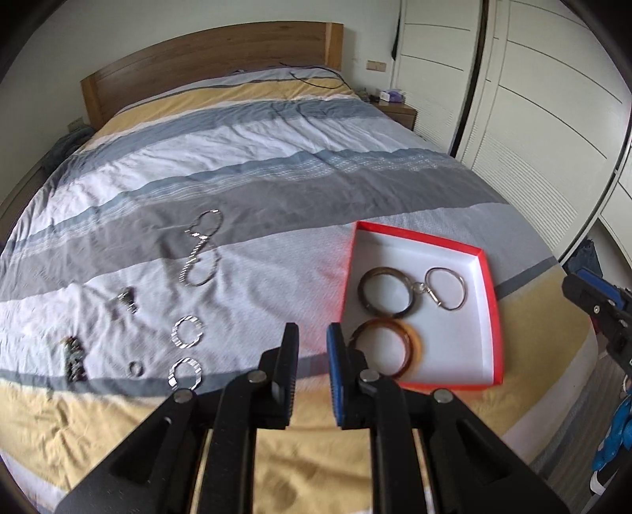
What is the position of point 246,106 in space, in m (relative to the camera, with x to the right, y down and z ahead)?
(-0.291, -0.703, 0.871)

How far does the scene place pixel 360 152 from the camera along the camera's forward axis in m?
0.553

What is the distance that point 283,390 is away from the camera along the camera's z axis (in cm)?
7.3

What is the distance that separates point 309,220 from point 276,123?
519mm

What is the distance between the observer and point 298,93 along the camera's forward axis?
101.7 cm

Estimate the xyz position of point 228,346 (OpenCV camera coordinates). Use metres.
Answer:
(-0.094, 0.091, 0.252)

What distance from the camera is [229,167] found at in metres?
0.492

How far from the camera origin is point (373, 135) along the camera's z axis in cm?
65.9

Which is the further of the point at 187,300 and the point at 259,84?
the point at 259,84

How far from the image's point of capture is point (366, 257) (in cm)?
32.8

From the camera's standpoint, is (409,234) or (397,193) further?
(397,193)

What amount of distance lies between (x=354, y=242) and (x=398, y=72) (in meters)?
1.940

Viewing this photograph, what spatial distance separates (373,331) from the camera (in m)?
0.264

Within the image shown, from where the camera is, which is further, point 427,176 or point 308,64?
point 308,64

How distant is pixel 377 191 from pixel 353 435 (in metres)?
0.396

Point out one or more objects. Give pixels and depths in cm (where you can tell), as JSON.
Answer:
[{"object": "dark brown bangle", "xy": [387, 293]}, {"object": "amber bangle", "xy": [410, 348]}, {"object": "striped bed", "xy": [277, 150], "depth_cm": 54.6}]

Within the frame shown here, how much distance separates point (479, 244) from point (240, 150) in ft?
1.903

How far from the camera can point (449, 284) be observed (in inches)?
12.21
